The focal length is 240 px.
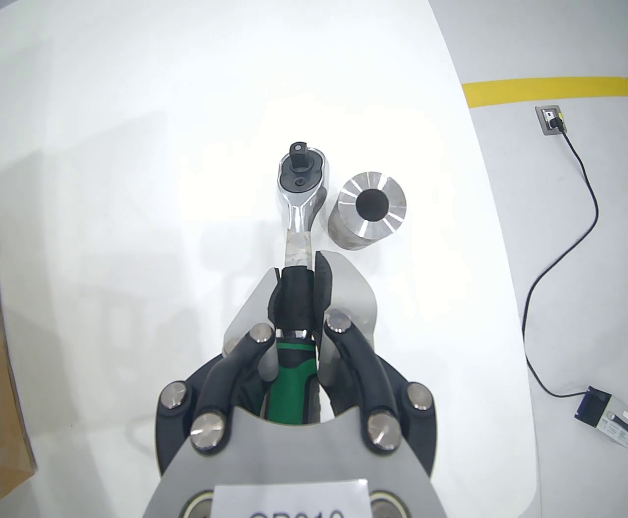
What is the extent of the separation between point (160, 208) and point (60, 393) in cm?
16.4

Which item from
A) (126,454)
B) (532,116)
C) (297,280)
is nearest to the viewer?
(297,280)

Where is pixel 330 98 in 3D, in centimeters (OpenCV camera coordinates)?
(1.9, -13.0, 18.1)

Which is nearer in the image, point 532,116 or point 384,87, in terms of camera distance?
point 384,87

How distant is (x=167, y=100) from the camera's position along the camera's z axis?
0.589 ft

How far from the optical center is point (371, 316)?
0.097m

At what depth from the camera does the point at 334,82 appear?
0.595ft

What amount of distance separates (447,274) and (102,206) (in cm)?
27.1

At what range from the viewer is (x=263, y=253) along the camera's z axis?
0.585ft

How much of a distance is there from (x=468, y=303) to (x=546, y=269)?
3.225 ft

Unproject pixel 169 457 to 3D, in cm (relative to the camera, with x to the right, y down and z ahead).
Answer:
(-3.4, 4.8, 5.7)

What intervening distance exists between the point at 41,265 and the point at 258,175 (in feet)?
0.607

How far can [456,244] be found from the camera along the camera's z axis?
179mm

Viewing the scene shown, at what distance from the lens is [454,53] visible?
0.831m

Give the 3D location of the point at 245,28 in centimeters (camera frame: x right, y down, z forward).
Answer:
(-5.0, -19.5, 18.1)

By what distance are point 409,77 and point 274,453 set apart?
251mm

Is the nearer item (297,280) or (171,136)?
(297,280)

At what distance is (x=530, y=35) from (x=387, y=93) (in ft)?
4.593

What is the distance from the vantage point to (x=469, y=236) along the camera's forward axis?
0.589 ft

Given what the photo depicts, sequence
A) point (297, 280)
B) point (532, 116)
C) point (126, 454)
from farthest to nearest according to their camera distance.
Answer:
1. point (532, 116)
2. point (126, 454)
3. point (297, 280)

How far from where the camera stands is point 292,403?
95 mm

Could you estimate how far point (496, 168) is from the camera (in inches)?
32.28

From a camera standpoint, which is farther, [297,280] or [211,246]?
[211,246]
